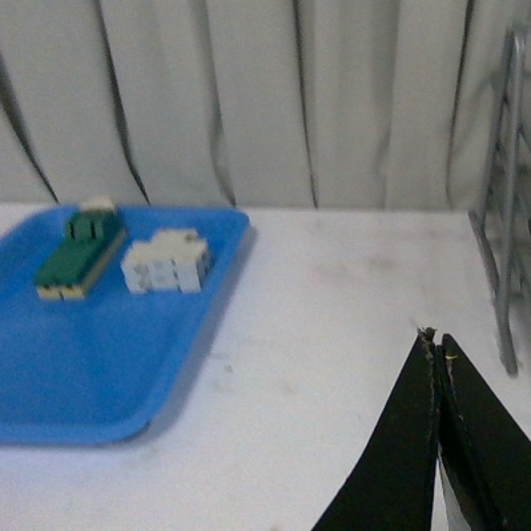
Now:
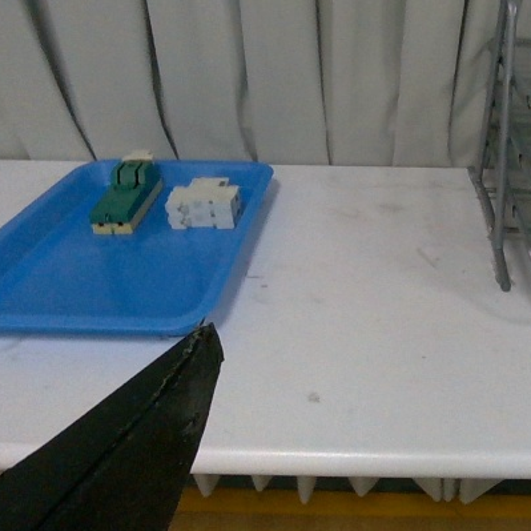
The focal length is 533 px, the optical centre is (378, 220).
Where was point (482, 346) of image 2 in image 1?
hidden
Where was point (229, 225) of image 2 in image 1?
[194, 288]
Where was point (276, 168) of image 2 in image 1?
[253, 214]
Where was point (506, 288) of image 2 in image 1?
[512, 371]
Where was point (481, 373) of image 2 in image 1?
hidden
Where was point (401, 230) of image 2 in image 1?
[391, 293]
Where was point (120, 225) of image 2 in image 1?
[69, 288]
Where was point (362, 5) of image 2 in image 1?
[348, 36]
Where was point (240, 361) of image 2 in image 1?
[191, 477]
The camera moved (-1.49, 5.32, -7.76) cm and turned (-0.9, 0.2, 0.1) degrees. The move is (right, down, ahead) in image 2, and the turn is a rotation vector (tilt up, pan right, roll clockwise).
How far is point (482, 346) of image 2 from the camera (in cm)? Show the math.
Same point in image 1: hidden, so can't triangulate
Estimated depth: about 46.3 cm
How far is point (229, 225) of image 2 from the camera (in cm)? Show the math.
Same point in image 1: (194, 288)
Lens distortion: small
Corrected for the turn = (194, 288) rotated by (0.9, -0.2, -0.1) degrees = (192, 280)
Shift in y = 280 - 225 = 55 px
Pixels from centre = 280 - 220 = 60 px
Depth = (focal length * move down - pixels from centre * move ahead) / shift = (533 * 5.32 - 60 * (-7.76)) / 55 = (2835.56 - (-465.6)) / 55 = 3301.16 / 55 = 60.0 cm
